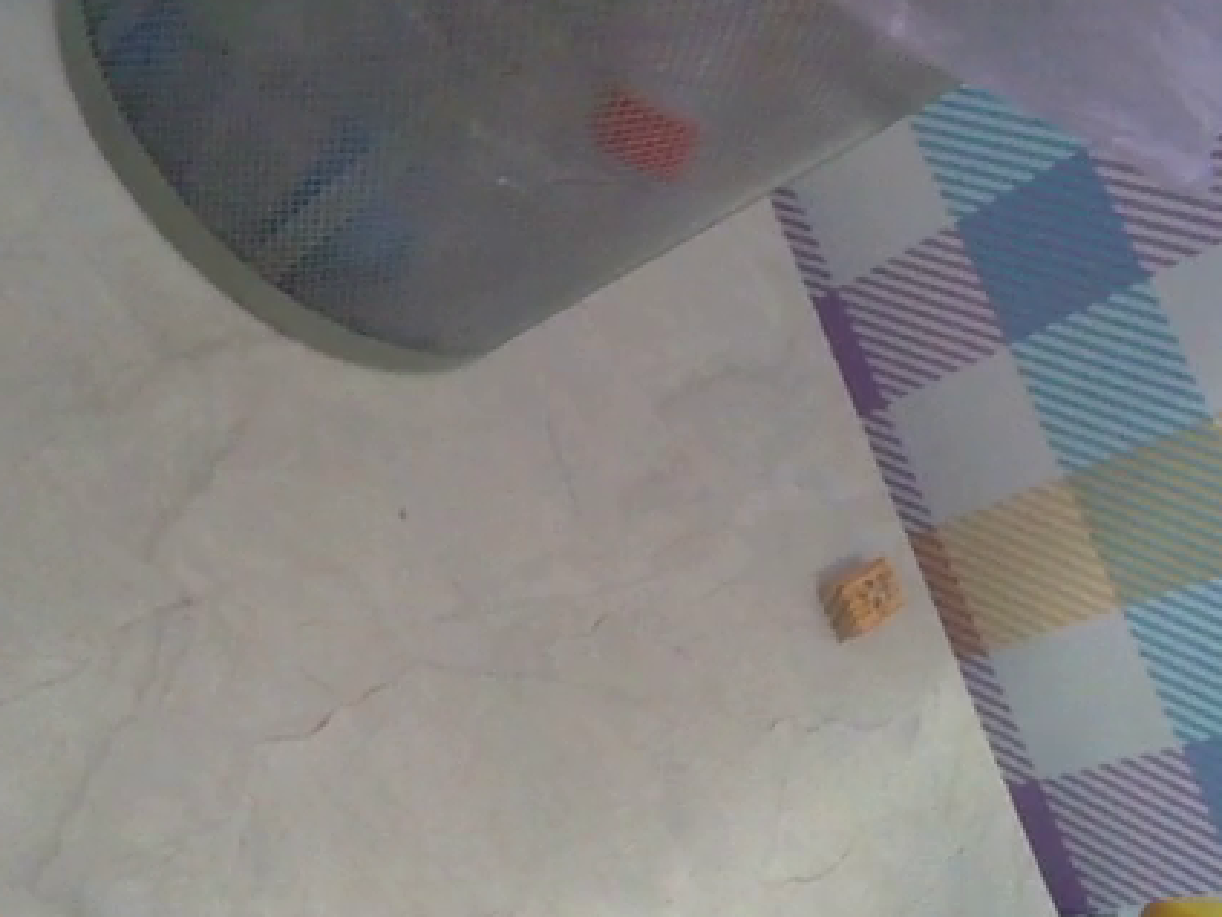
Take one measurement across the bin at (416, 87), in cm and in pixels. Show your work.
Real size ≈ 25.0 cm
Opposite edges: (82, 105), (917, 105)
Size in the image = 917 − 82 = 835 px
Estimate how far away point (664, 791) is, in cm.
43.9
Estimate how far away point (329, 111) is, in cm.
31.1
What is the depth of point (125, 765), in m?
0.292
